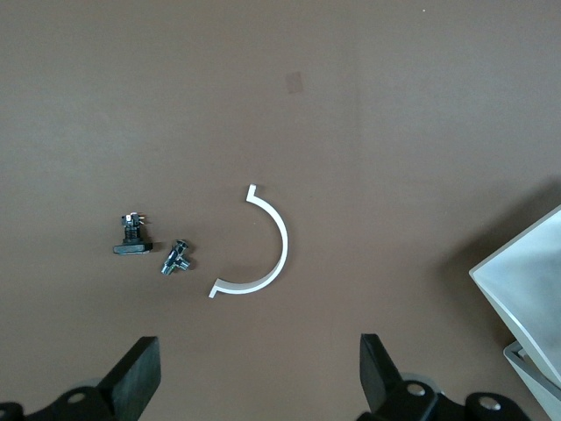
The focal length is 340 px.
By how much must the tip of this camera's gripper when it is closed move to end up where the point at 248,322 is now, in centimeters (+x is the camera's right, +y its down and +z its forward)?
(-4.9, 12.2, 41.6)

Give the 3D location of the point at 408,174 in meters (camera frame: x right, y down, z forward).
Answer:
(0.196, -0.062, 0.533)

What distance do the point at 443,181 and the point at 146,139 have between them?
469mm

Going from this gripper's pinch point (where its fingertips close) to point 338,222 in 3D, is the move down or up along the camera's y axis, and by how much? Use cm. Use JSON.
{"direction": "up", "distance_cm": 4.9}

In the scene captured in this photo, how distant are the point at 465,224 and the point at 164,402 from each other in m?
0.61

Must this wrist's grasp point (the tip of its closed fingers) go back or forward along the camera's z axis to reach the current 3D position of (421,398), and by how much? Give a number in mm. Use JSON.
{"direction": "back", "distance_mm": 65}

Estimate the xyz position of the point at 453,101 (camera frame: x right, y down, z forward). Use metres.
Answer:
(0.259, -0.172, 0.512)

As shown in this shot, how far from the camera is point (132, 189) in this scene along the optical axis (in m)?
0.54

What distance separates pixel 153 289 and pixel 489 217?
565 millimetres

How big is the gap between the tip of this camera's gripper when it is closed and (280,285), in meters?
0.41

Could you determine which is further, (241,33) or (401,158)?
(401,158)

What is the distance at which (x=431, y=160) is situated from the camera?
0.53 metres

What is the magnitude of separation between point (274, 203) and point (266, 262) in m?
0.10

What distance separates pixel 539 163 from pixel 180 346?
663mm

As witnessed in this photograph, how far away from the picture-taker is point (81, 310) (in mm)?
577

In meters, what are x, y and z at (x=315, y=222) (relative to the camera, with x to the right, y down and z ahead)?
(0.051, 0.013, 0.548)

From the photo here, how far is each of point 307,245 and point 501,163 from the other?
1.089ft

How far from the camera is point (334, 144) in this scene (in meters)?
0.53

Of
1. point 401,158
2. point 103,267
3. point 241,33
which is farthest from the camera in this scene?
point 103,267

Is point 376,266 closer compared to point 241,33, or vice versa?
point 241,33

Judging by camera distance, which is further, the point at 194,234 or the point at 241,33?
the point at 194,234

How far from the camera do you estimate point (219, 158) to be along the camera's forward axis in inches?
20.86

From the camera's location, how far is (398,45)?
1.635ft

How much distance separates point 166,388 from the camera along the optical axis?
1.976ft

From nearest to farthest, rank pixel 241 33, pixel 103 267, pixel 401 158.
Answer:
pixel 241 33 → pixel 401 158 → pixel 103 267

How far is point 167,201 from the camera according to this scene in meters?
0.54

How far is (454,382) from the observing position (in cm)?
59.9
